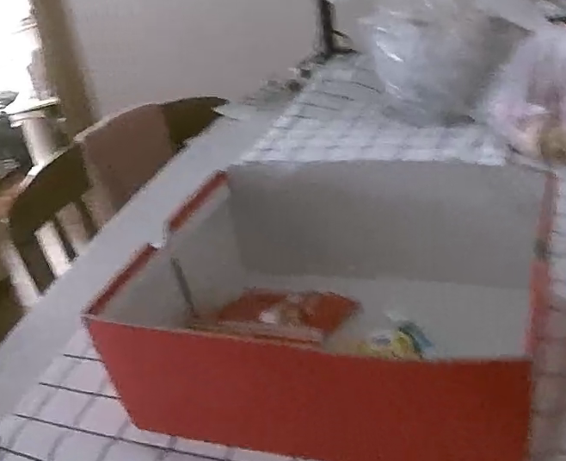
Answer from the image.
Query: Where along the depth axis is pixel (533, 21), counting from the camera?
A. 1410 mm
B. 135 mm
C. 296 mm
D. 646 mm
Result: D.
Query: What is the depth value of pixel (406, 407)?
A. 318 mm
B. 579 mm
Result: A.
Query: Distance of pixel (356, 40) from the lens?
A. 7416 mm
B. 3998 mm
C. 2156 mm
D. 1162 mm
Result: D.
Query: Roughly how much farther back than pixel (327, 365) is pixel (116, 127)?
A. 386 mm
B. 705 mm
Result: B.
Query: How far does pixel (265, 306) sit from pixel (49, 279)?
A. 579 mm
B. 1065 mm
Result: A.
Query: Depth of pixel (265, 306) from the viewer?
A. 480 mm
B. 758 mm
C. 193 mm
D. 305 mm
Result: A.
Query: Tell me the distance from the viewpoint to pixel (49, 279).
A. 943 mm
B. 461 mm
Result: A.
